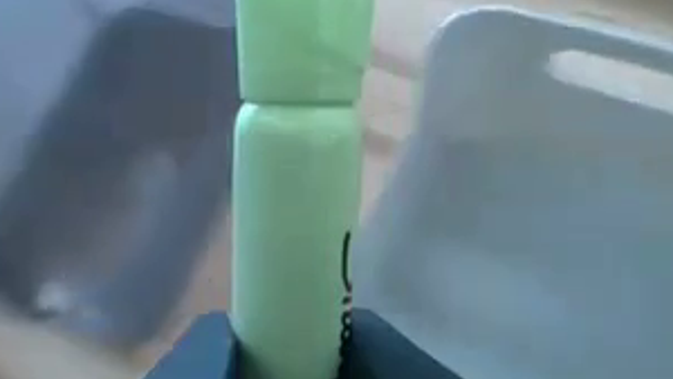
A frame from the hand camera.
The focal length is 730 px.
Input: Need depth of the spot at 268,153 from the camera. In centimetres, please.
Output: 9.0
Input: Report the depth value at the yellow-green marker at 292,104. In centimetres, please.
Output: 9.1
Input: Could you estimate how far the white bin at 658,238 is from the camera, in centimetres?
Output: 30.9
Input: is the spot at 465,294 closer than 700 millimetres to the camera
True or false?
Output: true
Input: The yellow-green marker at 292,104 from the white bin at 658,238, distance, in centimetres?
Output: 25.6
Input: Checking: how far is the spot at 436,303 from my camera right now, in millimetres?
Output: 314
